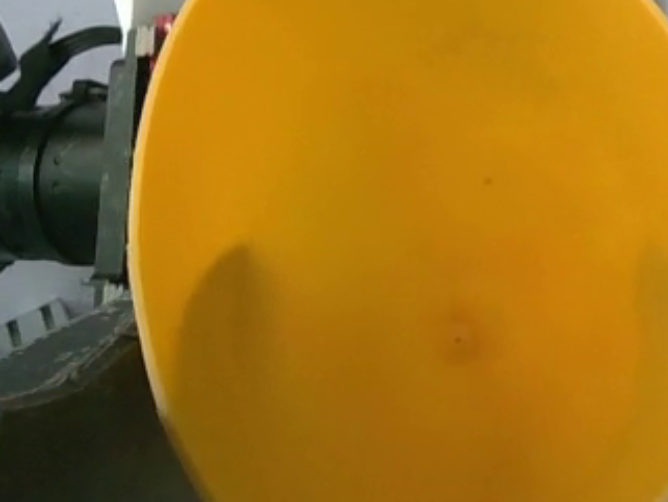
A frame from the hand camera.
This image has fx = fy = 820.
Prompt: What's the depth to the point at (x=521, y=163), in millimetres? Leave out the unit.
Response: 130

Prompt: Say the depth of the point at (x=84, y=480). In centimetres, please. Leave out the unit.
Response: 8.9

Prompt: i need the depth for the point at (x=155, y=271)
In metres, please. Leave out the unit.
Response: 0.101

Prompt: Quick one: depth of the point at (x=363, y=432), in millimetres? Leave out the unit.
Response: 121

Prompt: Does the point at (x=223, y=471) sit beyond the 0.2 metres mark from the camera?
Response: no

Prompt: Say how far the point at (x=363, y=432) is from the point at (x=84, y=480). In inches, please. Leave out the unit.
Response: 1.7

